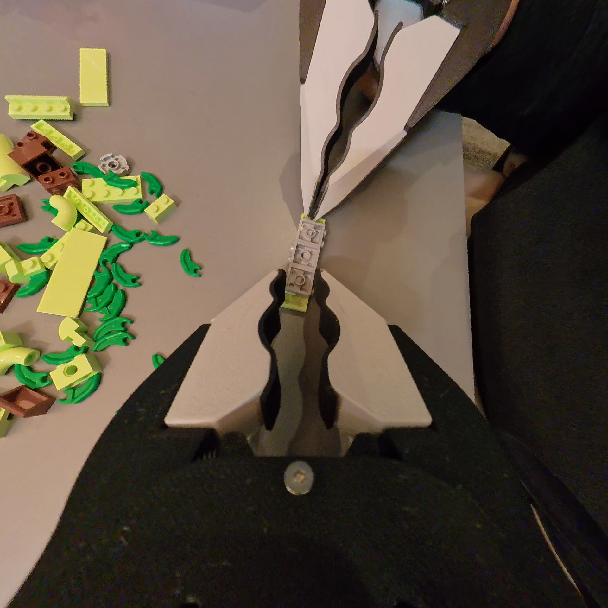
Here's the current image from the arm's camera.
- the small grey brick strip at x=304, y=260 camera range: 15.7 cm
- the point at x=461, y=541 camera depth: 4.2 cm
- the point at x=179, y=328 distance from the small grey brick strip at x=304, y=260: 8.2 cm
